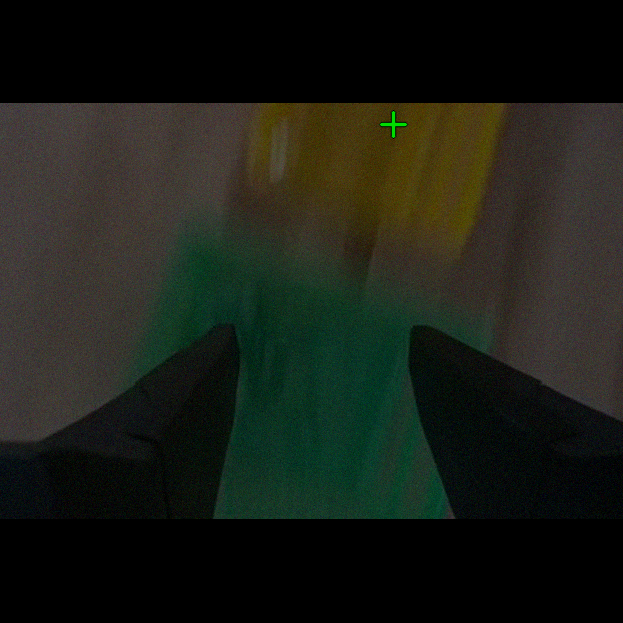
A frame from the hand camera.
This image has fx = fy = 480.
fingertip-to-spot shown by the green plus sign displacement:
2.1 inches to the right / 1.5 inches up / 8.0 inches forward
